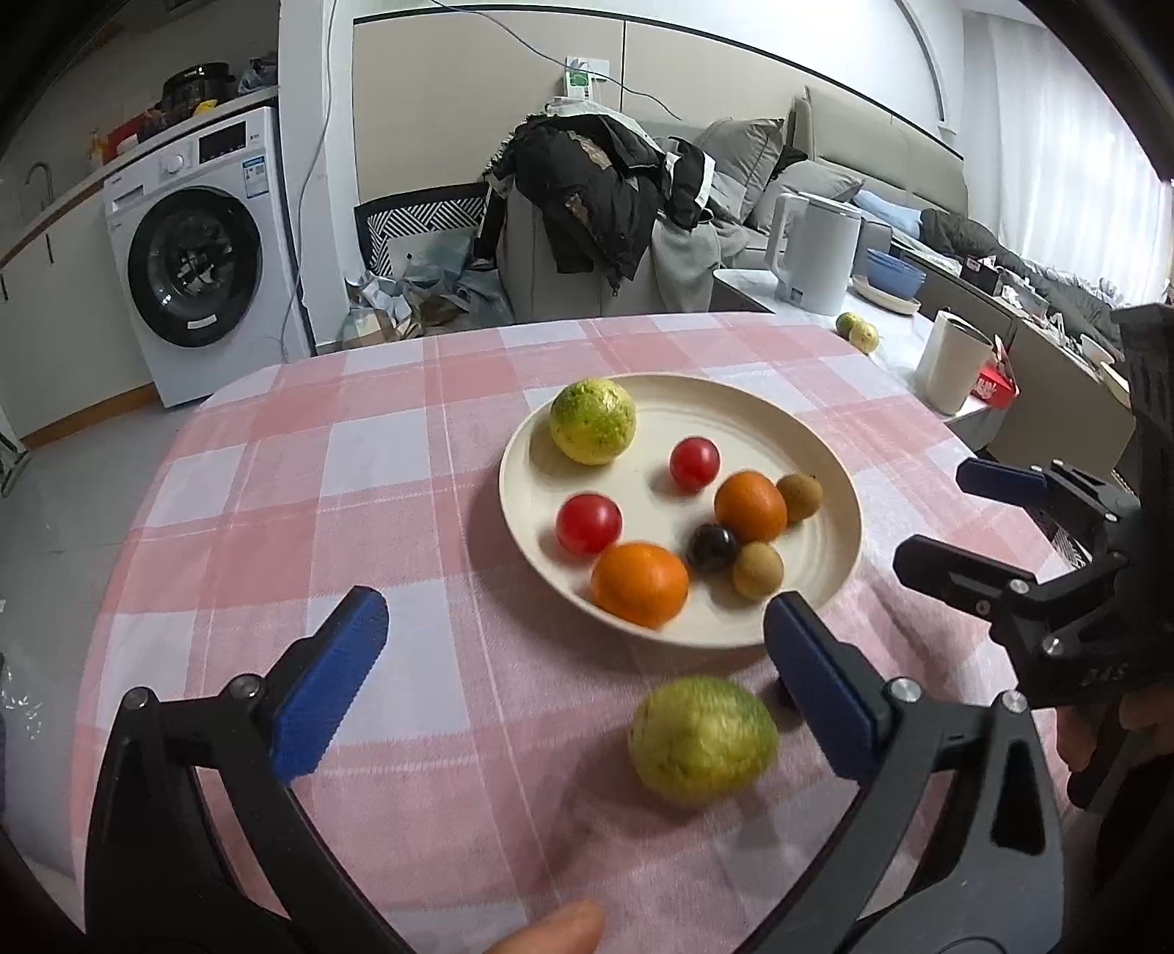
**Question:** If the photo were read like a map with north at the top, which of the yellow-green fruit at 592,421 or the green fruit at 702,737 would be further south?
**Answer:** the green fruit

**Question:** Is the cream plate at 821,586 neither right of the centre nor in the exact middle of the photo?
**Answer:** no

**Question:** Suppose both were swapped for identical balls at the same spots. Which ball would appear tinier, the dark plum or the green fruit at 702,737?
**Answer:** the dark plum

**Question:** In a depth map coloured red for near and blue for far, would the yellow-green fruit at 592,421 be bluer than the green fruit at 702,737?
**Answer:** yes

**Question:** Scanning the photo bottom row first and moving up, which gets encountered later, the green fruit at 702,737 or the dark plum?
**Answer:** the dark plum

